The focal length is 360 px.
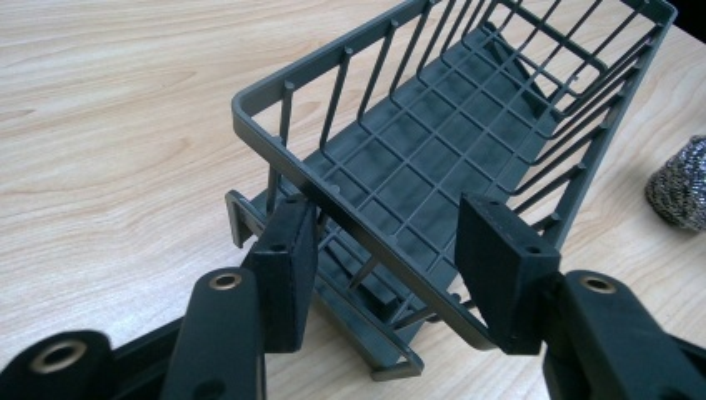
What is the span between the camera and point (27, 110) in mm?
220

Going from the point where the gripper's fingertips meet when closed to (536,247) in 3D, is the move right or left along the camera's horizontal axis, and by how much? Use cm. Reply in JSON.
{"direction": "right", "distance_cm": 2.8}

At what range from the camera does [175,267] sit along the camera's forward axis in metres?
0.183

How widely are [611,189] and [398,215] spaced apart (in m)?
0.181

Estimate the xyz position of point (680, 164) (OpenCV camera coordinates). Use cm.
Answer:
(20.7, -2.3, 22.7)

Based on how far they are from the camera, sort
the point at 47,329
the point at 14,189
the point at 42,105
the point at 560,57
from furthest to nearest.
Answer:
the point at 560,57 > the point at 42,105 > the point at 14,189 > the point at 47,329

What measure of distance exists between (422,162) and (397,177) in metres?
0.021

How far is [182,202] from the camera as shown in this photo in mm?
203

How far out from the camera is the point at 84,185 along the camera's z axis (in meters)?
0.199

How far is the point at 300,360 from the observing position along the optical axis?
0.557 feet

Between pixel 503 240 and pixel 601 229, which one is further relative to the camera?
pixel 601 229

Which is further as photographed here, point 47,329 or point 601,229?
point 601,229

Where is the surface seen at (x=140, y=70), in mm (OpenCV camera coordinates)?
(-150, -91, 253)

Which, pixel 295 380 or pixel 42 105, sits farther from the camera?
pixel 42 105

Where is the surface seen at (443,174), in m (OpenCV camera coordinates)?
(0.052, -0.015, 0.210)

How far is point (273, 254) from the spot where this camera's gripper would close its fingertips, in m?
0.048

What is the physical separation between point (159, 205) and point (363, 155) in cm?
11.7

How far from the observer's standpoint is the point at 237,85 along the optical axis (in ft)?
0.850

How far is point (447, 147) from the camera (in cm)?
21.2

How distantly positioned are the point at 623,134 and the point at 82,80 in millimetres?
409

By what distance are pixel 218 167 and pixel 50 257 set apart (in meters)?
0.093

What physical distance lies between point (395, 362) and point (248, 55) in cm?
24.0

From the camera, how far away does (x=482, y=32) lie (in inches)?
10.90

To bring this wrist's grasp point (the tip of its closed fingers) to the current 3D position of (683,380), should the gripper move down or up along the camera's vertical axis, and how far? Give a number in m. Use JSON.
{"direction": "down", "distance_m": 0.016}

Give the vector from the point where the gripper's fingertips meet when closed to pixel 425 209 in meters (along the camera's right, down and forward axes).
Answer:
(0.029, -0.003, 0.079)

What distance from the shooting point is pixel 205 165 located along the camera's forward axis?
0.218 metres

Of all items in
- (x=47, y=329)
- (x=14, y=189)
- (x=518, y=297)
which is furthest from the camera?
(x=14, y=189)
